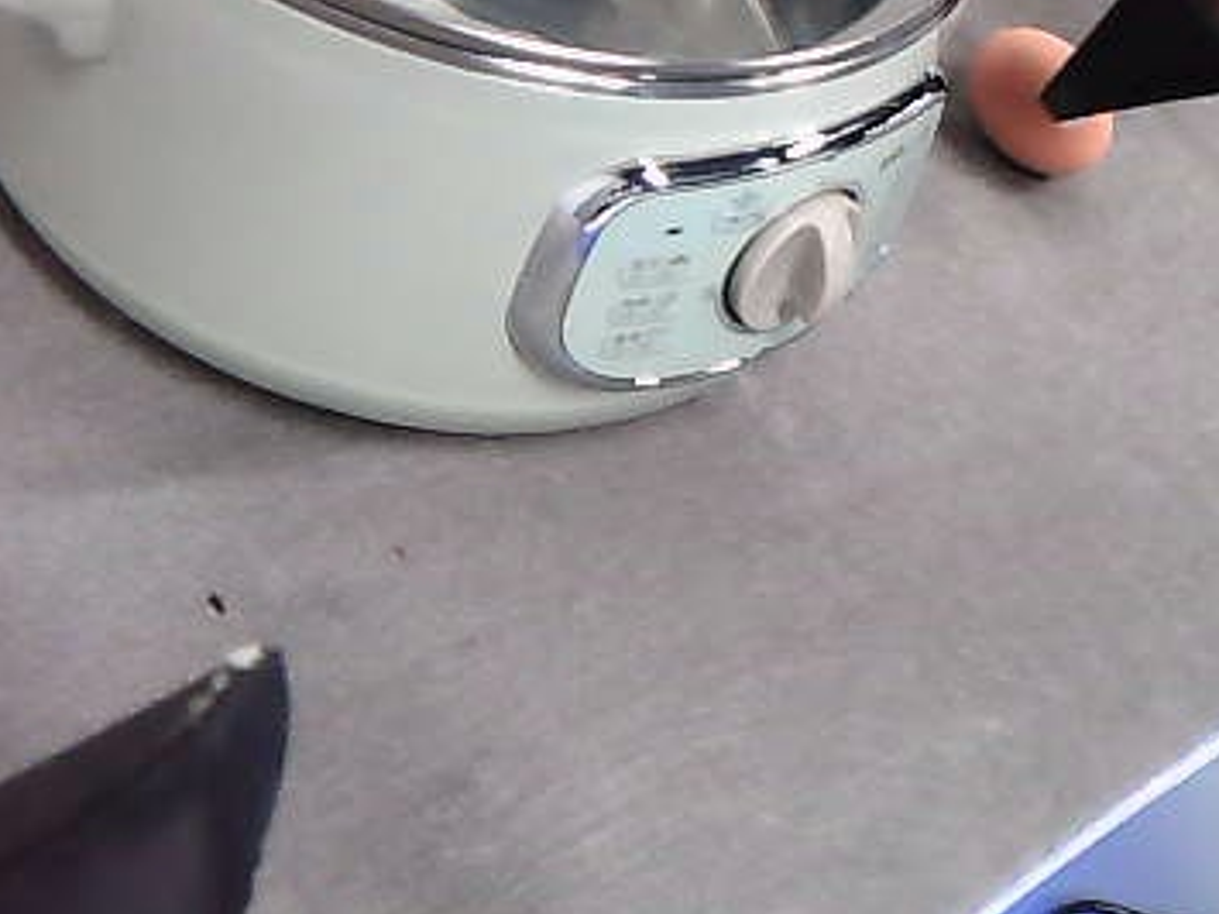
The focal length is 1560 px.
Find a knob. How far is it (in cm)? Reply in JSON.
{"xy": [798, 266], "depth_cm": 35.5}
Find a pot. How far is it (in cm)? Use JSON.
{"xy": [599, 94], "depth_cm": 29.9}
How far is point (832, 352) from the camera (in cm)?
46.9
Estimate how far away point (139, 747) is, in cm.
11.0
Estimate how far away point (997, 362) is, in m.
0.491
